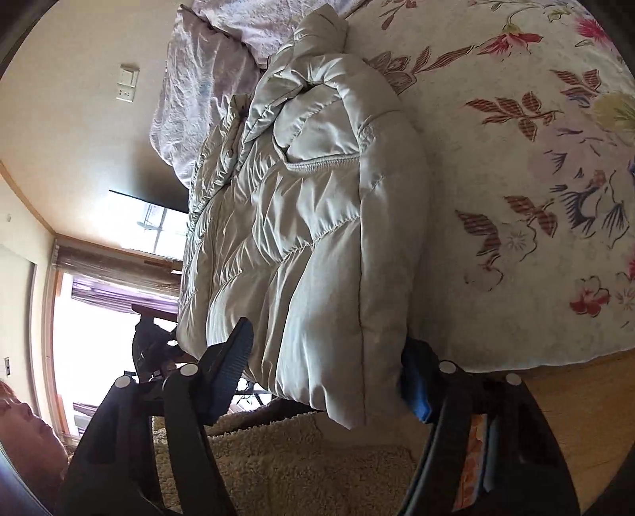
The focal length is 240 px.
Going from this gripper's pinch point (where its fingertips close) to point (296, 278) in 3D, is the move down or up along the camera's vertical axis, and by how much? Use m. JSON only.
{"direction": "up", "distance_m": 0.025}

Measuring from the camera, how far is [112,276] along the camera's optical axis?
243.2 cm

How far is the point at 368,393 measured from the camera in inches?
3.44

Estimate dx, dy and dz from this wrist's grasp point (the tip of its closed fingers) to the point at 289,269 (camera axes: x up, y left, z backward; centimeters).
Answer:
(2.9, 1.9, -2.8)

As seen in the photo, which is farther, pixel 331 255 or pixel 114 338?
pixel 114 338

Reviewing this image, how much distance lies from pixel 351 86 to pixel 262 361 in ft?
0.629

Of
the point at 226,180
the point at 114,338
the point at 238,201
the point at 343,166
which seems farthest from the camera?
the point at 114,338

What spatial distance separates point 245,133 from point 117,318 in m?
3.720

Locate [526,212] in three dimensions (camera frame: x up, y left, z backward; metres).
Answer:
(0.020, -0.091, -0.077)

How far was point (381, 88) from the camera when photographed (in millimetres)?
124

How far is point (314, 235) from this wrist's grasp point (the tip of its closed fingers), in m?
0.052

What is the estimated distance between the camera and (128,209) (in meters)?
2.516

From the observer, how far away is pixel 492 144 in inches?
3.60

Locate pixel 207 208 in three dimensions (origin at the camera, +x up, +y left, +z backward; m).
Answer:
(0.081, 0.181, -0.369)

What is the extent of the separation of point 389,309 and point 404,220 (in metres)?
0.037

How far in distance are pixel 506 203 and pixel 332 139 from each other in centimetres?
11.6

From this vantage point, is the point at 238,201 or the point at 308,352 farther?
the point at 238,201

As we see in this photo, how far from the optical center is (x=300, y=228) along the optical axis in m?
0.157

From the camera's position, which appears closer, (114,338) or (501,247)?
(501,247)

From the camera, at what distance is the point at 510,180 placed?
0.275ft

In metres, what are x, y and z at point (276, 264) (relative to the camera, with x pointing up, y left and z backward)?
(-0.005, 0.032, -0.188)

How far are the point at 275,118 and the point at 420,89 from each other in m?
0.160

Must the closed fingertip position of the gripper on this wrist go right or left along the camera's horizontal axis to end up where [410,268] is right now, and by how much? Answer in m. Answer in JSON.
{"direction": "right", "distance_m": 0.038}

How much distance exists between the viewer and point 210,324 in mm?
244

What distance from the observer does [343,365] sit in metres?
0.092

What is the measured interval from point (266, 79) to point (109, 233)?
3504mm

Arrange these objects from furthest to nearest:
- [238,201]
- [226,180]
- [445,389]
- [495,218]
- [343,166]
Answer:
[226,180]
[238,201]
[343,166]
[495,218]
[445,389]
